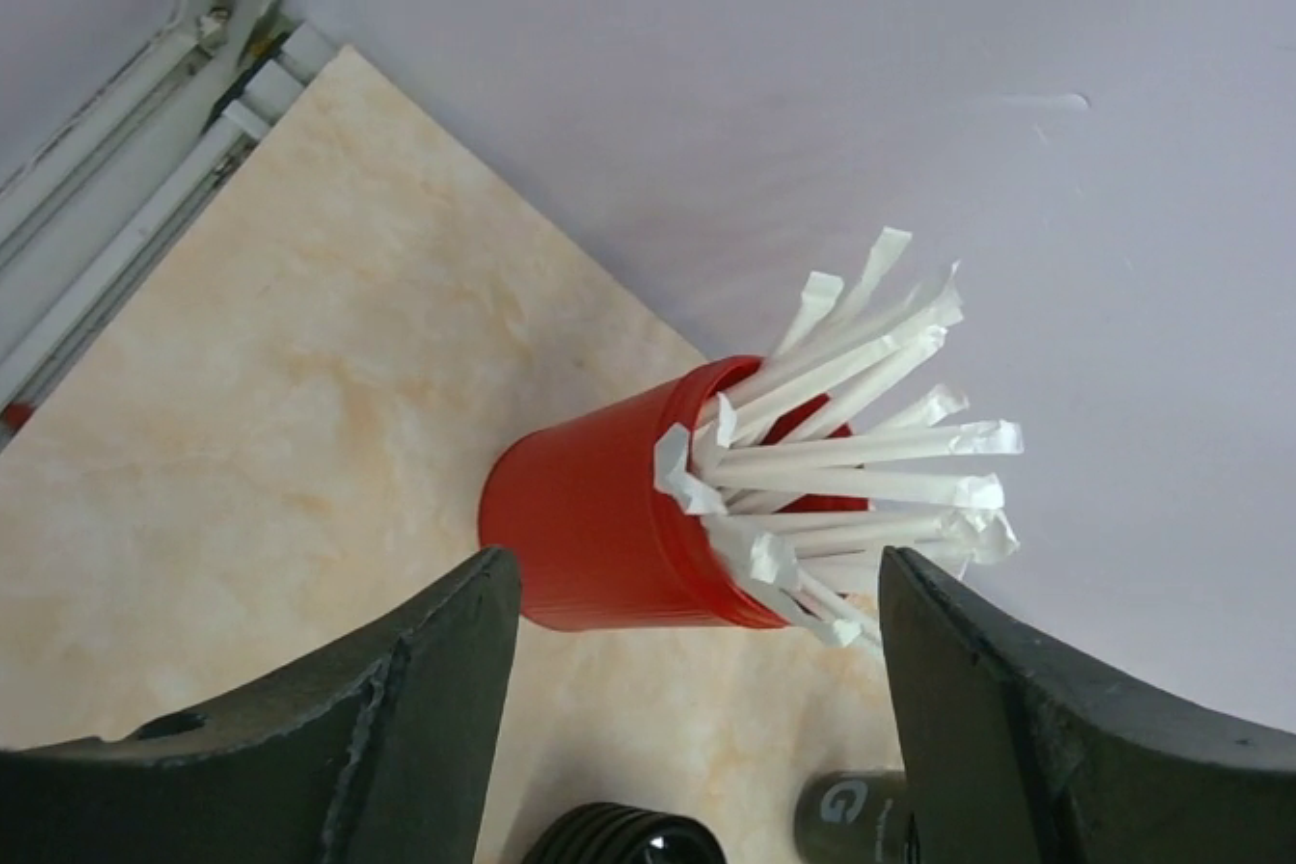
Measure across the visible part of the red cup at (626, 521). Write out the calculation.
Actual size ≈ 9.6 cm
Endpoints: (615, 403), (637, 628)
Size in pixels = √((637 − 615)² + (628 − 403)²) = 226 px
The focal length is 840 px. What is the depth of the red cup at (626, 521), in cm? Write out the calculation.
Depth = focal length × actual size ÷ size in pixels = 840 × 9.6 ÷ 226 = 35.7 cm
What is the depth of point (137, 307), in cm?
32.1
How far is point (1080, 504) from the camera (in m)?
0.55
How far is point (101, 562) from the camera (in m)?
0.30
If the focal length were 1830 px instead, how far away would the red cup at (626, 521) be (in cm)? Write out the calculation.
Depth = focal length × actual size ÷ size in pixels = 1830 × 9.6 ÷ 226 = 77.7 cm
